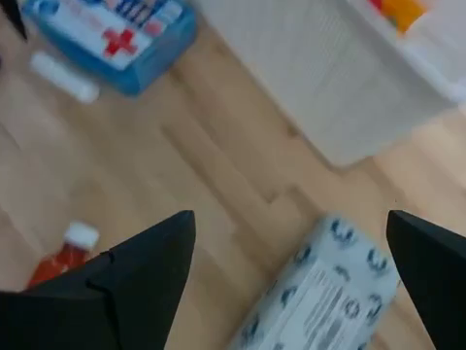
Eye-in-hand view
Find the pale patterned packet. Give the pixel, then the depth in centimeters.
x=325, y=286, 31.1 cm
